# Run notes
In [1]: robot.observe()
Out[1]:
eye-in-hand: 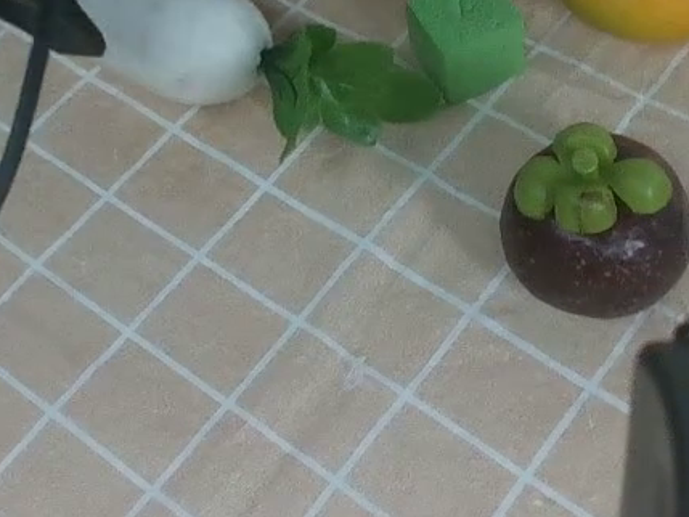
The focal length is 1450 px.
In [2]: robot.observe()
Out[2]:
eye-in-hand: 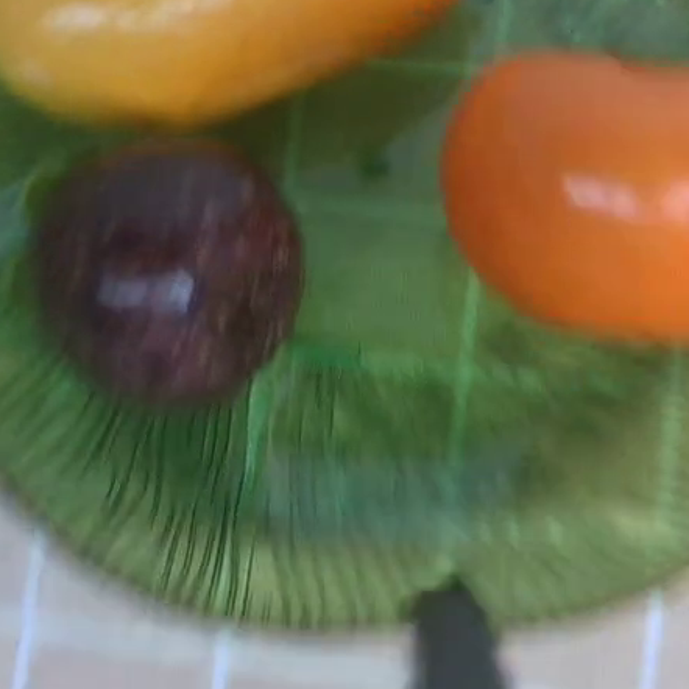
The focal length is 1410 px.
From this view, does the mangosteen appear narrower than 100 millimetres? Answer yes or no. Yes.
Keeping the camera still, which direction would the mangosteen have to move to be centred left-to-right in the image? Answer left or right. Right.
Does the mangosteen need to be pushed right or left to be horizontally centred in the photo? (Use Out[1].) Left.
